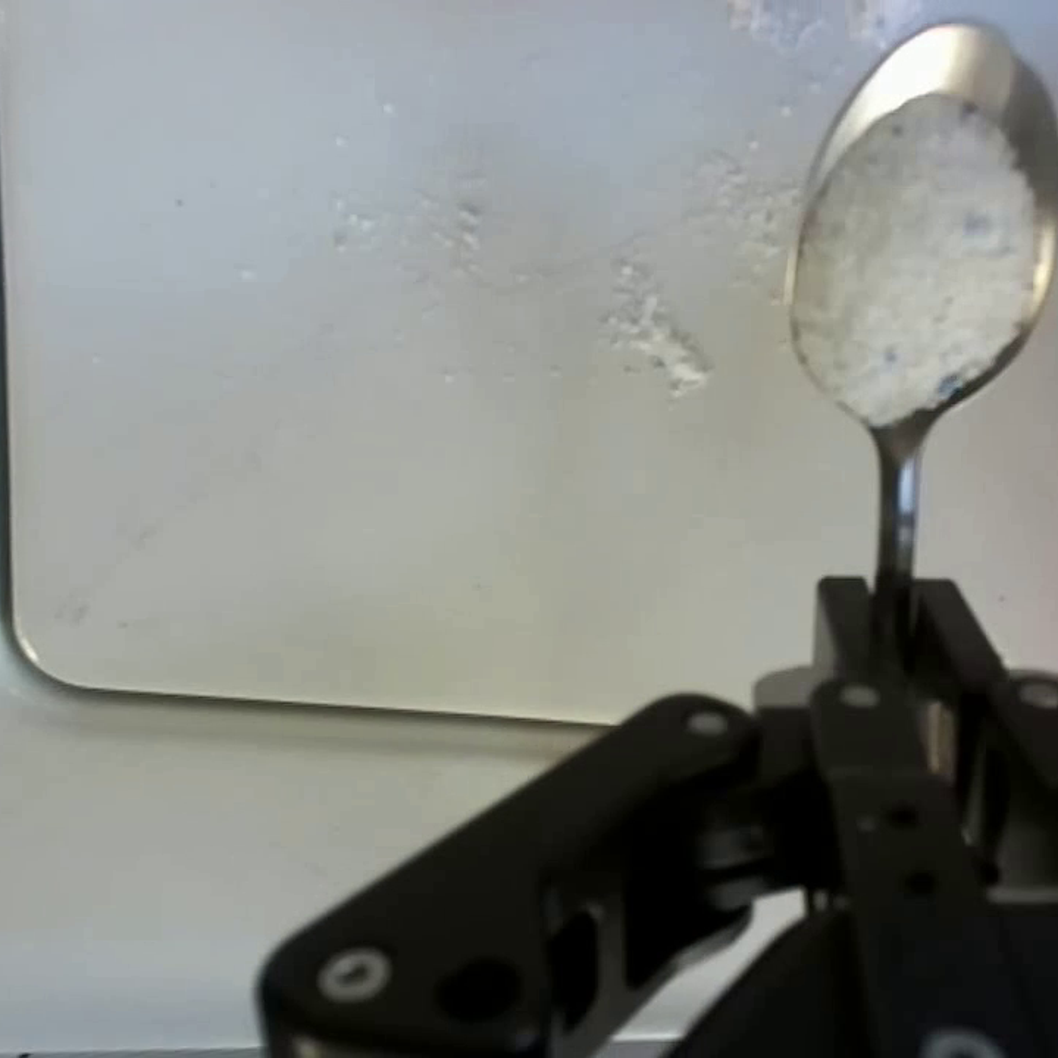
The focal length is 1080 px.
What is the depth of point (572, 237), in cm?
19.3
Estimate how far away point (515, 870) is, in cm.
9.6
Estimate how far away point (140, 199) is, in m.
0.180
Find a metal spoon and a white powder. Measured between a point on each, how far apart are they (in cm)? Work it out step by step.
Metal spoon: at (957, 60), depth: about 14.7 cm
White powder: at (911, 291), depth: about 15.7 cm
Gap across the image: about 3.0 cm
Depth gap = 15.7 - 14.7 = 1.0 cm
Distance = sqrt(gap across the image^2 + depth gap^2) = sqrt(3.0^2 + 1.0^2) = 3.2 cm
